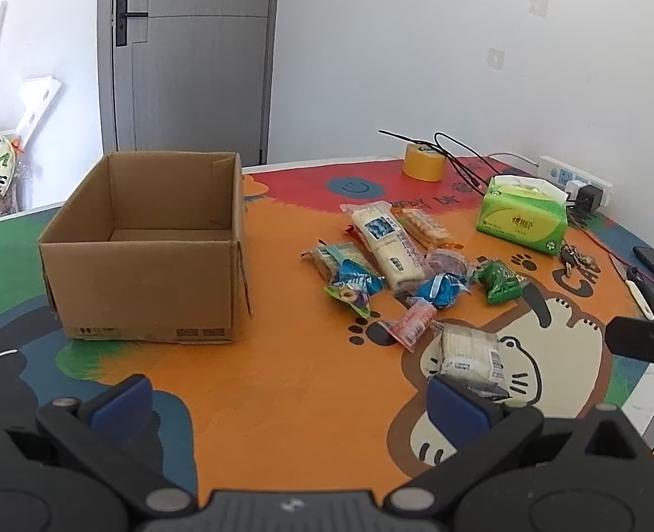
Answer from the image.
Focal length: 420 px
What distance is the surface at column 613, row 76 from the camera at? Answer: About 699 mm
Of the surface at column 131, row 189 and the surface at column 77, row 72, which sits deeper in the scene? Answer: The surface at column 77, row 72
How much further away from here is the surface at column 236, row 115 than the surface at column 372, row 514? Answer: About 2008 mm
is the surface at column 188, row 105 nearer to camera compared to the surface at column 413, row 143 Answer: No
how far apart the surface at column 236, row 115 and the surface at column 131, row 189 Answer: About 1786 mm
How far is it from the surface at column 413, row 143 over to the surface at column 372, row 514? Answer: About 801 mm
